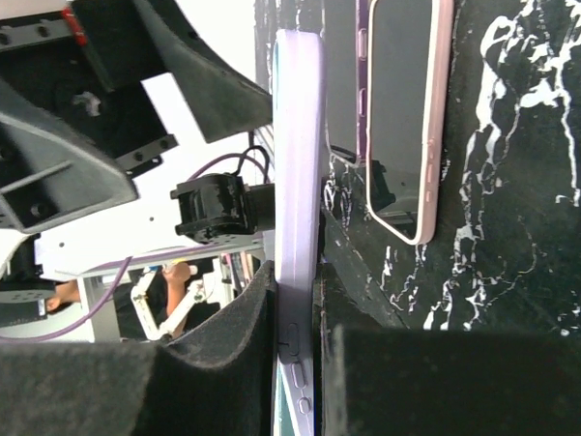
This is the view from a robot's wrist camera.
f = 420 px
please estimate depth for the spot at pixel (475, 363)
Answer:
3.1 cm
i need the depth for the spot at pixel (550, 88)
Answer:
15.9 cm
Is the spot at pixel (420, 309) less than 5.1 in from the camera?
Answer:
no
